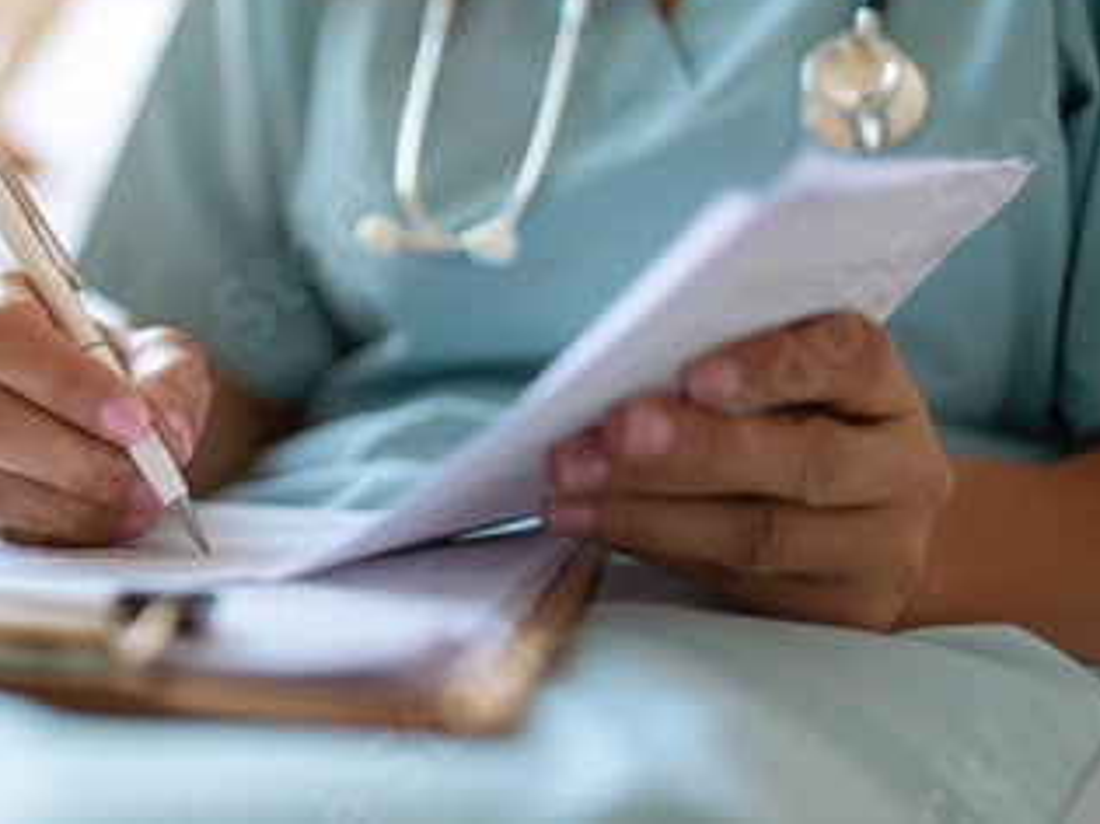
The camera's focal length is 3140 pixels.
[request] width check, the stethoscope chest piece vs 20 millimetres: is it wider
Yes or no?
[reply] yes
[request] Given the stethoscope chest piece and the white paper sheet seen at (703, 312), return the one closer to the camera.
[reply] the white paper sheet
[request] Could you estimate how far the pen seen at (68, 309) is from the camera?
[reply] approximately 904 millimetres
